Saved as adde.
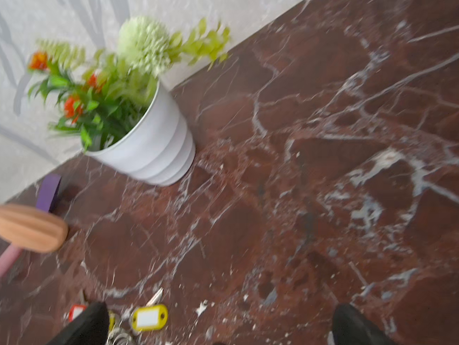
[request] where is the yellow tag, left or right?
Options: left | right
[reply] left
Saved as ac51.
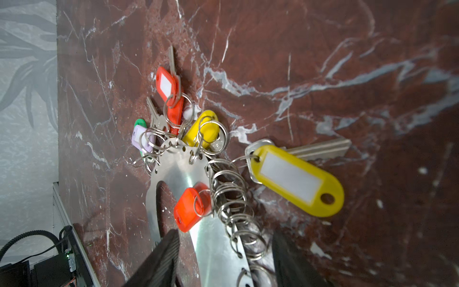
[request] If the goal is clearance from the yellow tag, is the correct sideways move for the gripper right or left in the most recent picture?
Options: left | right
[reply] left
